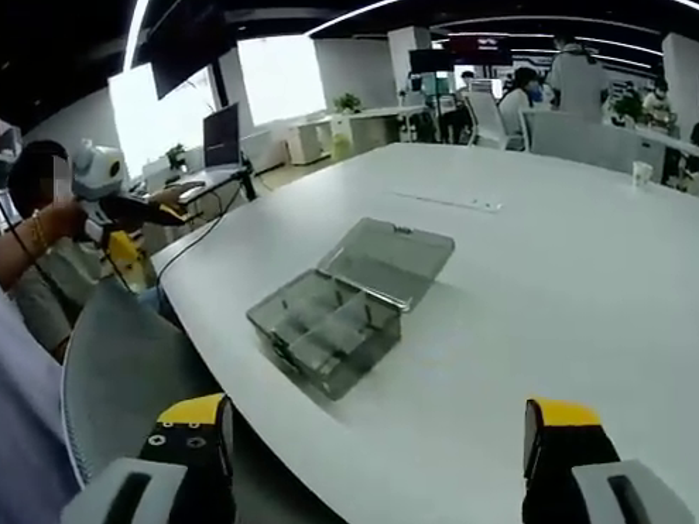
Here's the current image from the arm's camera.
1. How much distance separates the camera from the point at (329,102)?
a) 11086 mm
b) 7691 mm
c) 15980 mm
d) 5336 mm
d) 5336 mm
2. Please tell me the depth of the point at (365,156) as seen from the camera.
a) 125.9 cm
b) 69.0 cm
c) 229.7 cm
a) 125.9 cm
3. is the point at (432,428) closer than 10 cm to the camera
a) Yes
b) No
b) No
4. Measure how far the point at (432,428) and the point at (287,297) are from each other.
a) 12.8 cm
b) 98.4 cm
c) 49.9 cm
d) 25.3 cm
d) 25.3 cm
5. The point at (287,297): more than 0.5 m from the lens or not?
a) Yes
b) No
b) No
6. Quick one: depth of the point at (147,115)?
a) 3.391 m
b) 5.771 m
a) 3.391 m
